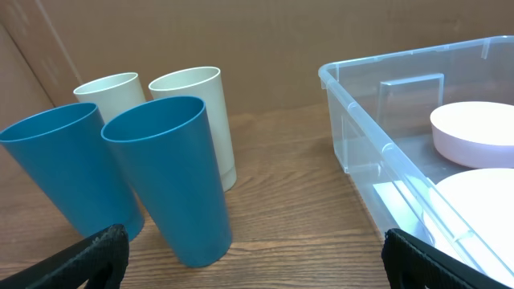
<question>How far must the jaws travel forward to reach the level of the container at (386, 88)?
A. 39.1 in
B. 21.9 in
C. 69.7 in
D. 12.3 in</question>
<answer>D</answer>
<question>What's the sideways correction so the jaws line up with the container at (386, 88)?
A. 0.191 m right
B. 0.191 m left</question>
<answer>A</answer>
